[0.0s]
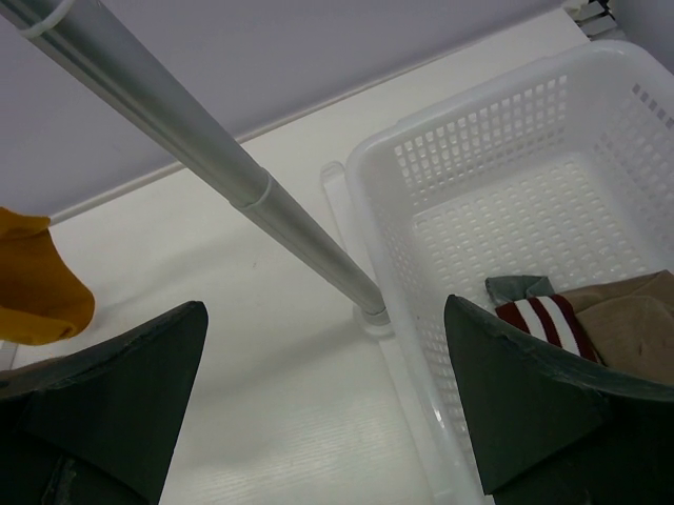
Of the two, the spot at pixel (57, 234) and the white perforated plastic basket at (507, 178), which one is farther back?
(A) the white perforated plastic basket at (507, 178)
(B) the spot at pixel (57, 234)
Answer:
B
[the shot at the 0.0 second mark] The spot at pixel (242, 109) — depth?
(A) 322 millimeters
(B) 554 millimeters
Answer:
B
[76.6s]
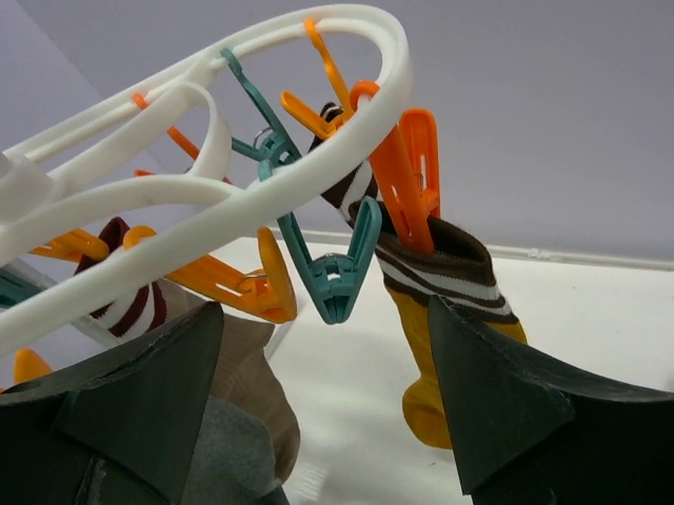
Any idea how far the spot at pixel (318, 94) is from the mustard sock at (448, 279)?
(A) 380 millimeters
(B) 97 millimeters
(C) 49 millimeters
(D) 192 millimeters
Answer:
A
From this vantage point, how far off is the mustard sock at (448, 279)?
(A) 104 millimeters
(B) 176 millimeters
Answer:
B
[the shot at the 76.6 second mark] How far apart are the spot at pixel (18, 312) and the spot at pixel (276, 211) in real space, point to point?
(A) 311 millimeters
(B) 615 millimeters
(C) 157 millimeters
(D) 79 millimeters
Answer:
D
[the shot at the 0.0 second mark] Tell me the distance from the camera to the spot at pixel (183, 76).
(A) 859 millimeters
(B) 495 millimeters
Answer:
B
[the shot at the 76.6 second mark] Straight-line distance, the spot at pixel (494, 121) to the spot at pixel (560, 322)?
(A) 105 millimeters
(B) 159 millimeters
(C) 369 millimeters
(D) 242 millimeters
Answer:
D
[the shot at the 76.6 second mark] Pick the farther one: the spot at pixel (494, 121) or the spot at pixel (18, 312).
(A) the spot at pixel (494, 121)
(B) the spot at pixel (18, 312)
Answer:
A
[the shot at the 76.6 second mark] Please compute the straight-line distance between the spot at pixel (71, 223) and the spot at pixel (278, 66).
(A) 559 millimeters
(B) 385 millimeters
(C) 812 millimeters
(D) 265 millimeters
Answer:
B
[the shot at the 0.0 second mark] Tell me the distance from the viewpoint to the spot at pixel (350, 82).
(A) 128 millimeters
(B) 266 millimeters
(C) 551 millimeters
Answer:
C
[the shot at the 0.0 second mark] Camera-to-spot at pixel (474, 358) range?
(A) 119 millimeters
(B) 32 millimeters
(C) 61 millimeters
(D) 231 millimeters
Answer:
A
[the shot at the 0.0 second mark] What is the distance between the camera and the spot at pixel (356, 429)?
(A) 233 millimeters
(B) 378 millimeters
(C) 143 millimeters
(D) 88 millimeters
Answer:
B
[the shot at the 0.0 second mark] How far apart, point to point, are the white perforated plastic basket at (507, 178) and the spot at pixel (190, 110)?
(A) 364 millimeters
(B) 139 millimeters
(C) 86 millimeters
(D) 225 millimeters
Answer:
A
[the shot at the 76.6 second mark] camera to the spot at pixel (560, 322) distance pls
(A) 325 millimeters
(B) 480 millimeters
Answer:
B
